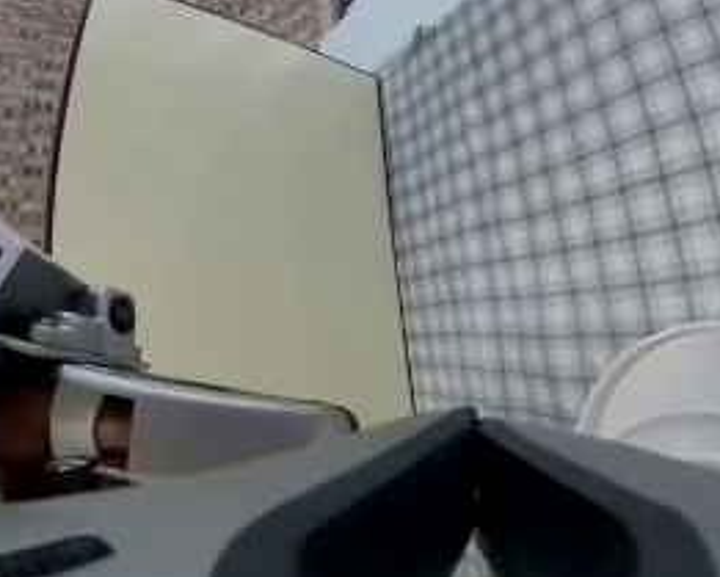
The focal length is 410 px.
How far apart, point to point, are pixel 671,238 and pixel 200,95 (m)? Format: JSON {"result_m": 1.051}
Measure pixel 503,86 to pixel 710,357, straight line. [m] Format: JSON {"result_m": 0.702}
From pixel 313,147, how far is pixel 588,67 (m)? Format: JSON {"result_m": 0.759}
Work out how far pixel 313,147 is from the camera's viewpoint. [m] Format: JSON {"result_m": 1.137}
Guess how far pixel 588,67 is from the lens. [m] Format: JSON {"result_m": 0.611}
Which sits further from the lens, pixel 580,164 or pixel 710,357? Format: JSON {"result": "pixel 580,164"}
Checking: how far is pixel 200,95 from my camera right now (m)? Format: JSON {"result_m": 0.947}
